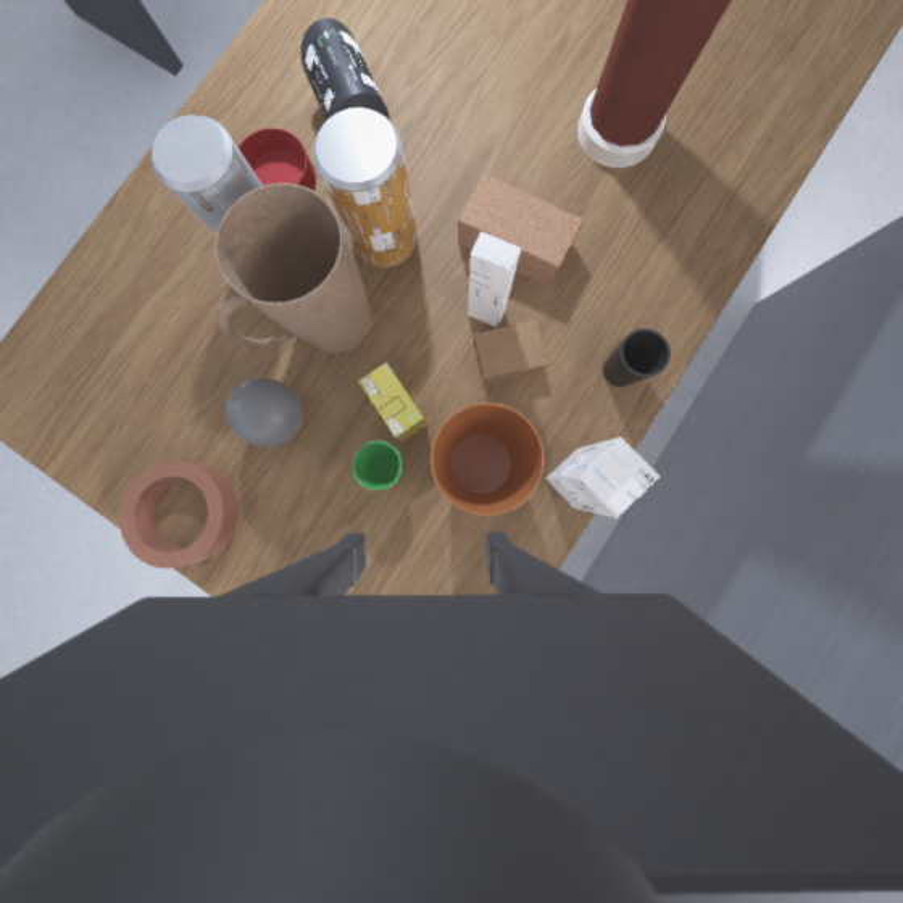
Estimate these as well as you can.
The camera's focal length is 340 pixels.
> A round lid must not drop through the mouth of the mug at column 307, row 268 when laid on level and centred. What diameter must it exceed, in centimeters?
9.5
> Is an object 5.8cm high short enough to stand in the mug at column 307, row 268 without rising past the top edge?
yes
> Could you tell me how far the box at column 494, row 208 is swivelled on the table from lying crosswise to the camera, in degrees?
28
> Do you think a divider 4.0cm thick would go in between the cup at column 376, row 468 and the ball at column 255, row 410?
yes
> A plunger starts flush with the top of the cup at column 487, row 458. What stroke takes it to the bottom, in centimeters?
8.4
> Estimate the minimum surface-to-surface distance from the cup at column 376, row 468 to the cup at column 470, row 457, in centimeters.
3.5
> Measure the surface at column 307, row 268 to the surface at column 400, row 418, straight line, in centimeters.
18.7
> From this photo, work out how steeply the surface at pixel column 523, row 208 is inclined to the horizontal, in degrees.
0
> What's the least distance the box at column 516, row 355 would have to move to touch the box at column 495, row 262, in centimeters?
0.9
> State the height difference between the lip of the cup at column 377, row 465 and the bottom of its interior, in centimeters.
4.0
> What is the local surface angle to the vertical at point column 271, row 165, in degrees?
90
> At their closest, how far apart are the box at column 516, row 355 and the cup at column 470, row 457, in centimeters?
4.8
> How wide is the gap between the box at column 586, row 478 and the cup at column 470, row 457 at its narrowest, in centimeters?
2.4
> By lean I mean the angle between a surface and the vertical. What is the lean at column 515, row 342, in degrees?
90
